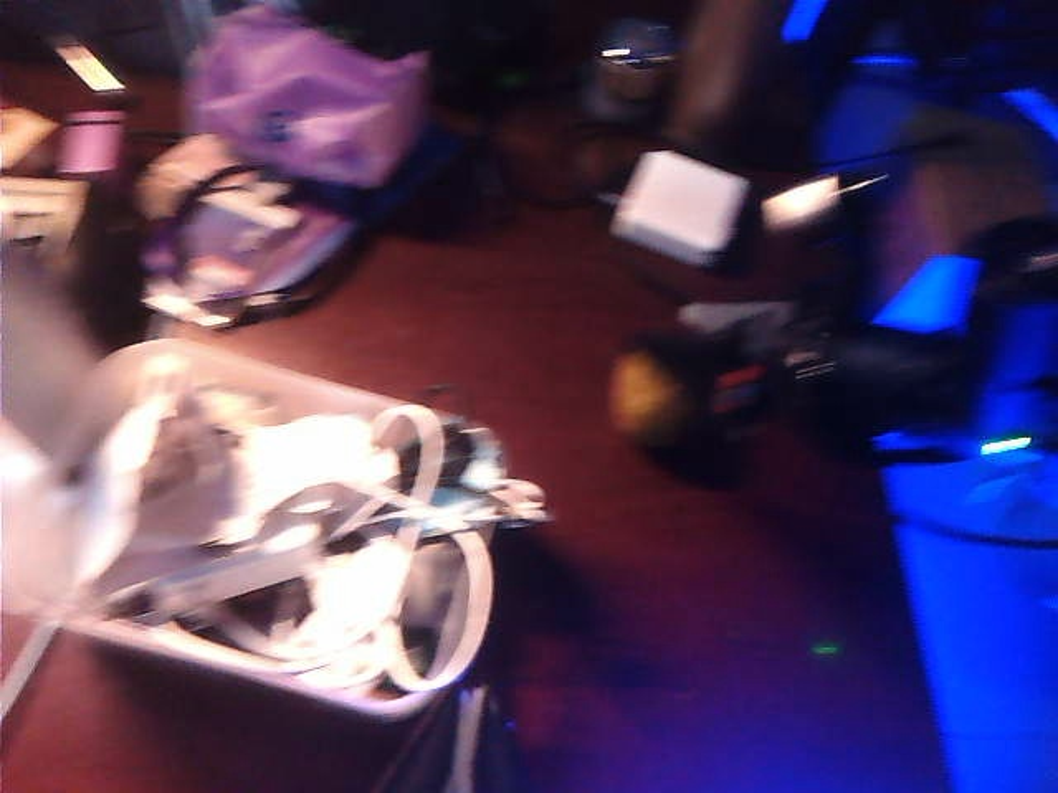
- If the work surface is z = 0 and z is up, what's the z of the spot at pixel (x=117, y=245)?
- Its height is 2.8 cm.
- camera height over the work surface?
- The camera is at 46.1 cm.
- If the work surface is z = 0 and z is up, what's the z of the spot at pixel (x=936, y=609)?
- Its height is 0.0 cm.
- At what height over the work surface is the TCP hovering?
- The drop is 35.9 cm.
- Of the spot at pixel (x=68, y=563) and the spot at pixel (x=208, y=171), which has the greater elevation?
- It's the spot at pixel (x=68, y=563).
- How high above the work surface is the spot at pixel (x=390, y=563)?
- Its height is 6.1 cm.
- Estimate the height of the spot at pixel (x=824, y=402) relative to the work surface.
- It's 13.0 cm up.
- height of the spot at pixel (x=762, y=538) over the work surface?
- It's 0.0 cm up.
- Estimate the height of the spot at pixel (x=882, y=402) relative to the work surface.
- It's 14.7 cm up.
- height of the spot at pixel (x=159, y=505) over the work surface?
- It's 9.0 cm up.
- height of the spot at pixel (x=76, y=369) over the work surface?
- It's 8.2 cm up.
